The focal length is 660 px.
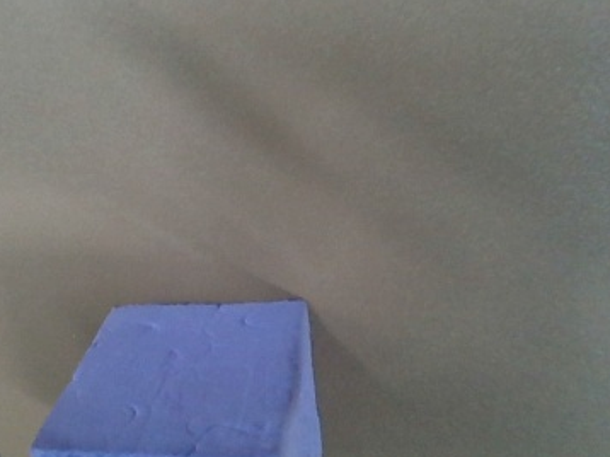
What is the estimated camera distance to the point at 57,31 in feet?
0.544

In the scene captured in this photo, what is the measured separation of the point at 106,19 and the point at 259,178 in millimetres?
57

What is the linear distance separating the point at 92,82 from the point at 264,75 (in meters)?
0.046

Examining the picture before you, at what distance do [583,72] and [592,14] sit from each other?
0.51 inches

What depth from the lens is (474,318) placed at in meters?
0.192

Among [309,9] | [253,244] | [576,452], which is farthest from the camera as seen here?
[576,452]

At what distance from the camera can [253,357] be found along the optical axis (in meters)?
0.173

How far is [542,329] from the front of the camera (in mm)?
191

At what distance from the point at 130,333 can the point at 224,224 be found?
0.042 metres

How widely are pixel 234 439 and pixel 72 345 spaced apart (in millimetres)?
86

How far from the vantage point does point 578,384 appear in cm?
19.8

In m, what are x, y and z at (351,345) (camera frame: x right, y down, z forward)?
(0.014, 0.035, 0.199)

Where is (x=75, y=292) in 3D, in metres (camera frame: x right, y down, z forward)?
(-0.072, 0.020, 0.200)

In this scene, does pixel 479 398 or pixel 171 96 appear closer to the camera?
pixel 171 96

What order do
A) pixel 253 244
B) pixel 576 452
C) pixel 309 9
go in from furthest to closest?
1. pixel 576 452
2. pixel 253 244
3. pixel 309 9

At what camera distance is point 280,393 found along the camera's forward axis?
16.1cm

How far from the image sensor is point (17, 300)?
0.203 m

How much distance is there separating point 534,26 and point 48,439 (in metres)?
0.148

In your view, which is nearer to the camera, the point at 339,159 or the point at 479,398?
the point at 339,159

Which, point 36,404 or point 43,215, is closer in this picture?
point 43,215

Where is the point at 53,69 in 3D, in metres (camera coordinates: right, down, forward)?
(-0.067, -0.042, 0.170)

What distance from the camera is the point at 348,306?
0.635 feet

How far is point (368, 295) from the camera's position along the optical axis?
0.629 feet
